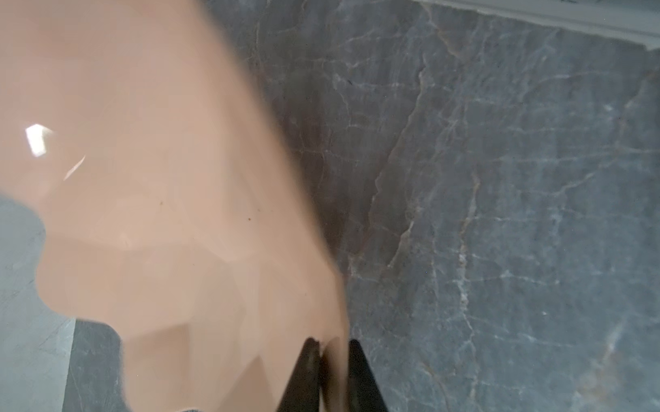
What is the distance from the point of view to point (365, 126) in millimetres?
136

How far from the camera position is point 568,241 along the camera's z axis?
0.102 m

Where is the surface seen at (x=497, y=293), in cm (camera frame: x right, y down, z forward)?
(7.0, 3.4, 11.5)

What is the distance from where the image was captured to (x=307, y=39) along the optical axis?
0.148m

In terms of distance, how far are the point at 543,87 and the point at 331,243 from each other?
11.3cm

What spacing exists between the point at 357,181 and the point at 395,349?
8.2 cm

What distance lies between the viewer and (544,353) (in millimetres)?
109

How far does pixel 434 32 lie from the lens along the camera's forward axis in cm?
11.7

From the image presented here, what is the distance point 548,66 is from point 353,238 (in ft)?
0.347

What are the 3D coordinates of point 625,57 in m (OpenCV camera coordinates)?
(0.102, -0.048, 0.091)

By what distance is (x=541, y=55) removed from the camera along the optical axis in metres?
0.101

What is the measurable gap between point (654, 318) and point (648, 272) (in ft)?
0.048

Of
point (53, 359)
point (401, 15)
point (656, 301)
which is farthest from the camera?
point (53, 359)

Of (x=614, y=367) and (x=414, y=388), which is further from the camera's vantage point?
(x=414, y=388)

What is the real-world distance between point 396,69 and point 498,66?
42 millimetres

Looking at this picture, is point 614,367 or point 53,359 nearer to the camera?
point 614,367

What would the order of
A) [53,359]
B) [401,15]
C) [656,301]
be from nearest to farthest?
[656,301] → [401,15] → [53,359]

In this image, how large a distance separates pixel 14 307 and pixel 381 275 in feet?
1.305

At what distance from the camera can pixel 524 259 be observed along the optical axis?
0.358ft

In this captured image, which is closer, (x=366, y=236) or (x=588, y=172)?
(x=588, y=172)

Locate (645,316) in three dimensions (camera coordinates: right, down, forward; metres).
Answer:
(0.109, 0.036, 0.094)

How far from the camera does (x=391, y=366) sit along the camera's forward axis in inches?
5.51

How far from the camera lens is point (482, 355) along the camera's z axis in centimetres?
11.9
